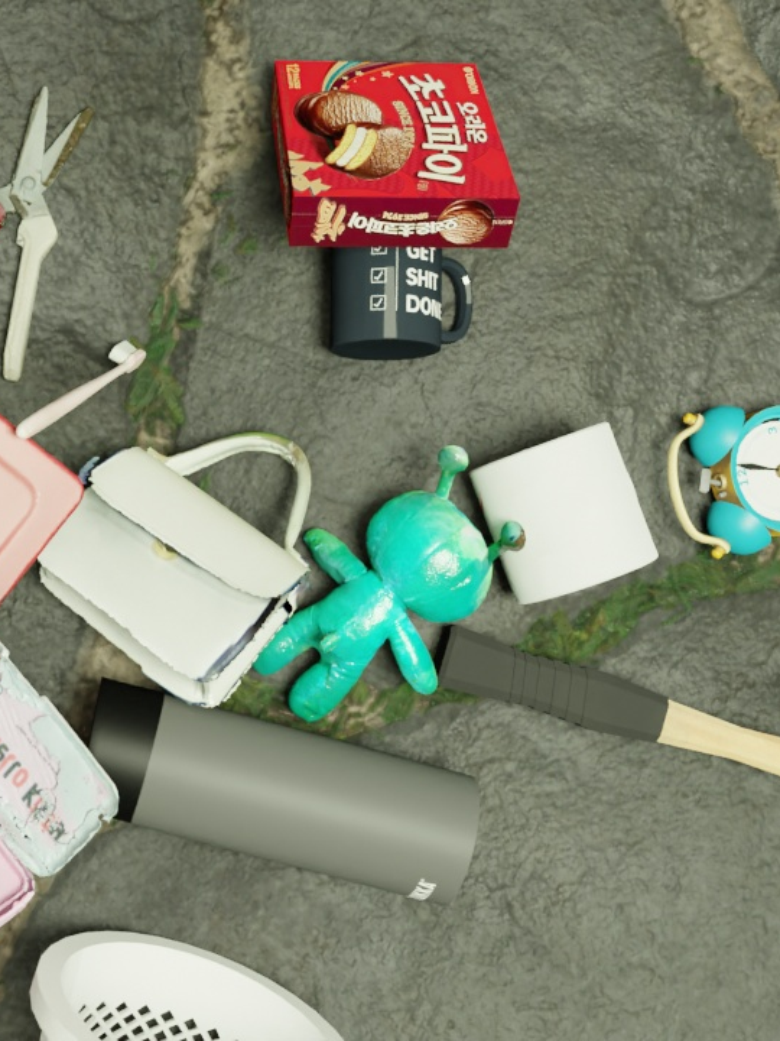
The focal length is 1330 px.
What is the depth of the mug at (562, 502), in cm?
84.8
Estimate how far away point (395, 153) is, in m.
0.814
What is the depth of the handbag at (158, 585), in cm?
82.2
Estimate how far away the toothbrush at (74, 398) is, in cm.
79.6
